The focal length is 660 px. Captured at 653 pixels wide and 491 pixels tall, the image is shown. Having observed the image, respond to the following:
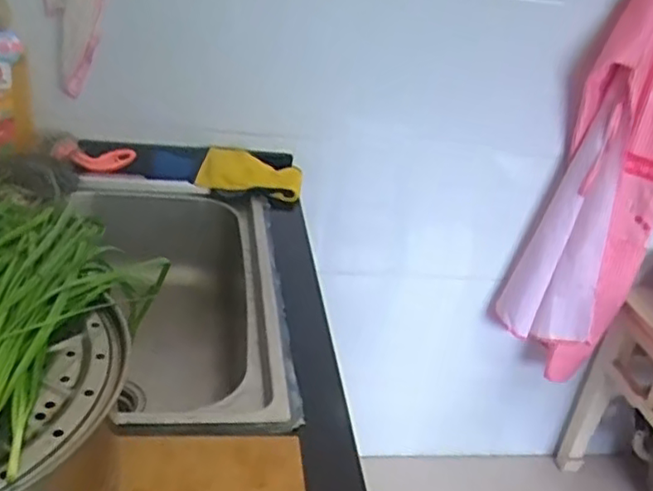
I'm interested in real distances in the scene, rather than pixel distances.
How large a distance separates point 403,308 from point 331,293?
165 mm

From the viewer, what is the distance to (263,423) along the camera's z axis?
67.2cm

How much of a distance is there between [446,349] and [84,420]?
1211mm

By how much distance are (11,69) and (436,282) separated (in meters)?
0.891

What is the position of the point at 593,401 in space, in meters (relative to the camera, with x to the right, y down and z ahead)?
(0.635, 0.369, 1.566)

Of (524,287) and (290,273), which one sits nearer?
(290,273)

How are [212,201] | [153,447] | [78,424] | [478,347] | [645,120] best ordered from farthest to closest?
1. [478,347]
2. [645,120]
3. [212,201]
4. [153,447]
5. [78,424]

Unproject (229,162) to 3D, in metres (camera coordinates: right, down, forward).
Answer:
(-0.169, -0.146, 1.157)

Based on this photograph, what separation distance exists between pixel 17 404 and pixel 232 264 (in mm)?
708

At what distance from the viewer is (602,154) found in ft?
4.286

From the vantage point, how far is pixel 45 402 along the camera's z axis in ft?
1.337

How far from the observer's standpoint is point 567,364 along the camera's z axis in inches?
54.45

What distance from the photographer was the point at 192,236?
114.2cm

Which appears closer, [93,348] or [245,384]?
[93,348]

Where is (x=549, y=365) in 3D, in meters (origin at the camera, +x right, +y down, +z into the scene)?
(0.469, 0.251, 1.383)

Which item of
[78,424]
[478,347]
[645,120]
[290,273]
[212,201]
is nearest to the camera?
[78,424]

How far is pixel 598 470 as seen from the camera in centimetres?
164.8

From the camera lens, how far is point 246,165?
45.43 inches

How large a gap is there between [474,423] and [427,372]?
20.7 cm

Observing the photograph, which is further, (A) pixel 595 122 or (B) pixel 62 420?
(A) pixel 595 122

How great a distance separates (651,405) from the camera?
4.504ft

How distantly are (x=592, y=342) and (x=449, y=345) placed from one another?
1.015 feet

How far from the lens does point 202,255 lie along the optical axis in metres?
1.145
